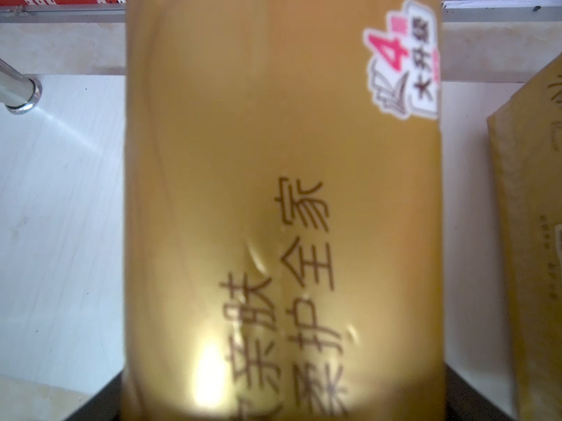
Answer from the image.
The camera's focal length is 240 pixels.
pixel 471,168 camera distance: 140 mm
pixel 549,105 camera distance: 100 mm
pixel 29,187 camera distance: 169 mm
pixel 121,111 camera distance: 176 mm
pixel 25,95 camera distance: 182 mm
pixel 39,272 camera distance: 153 mm
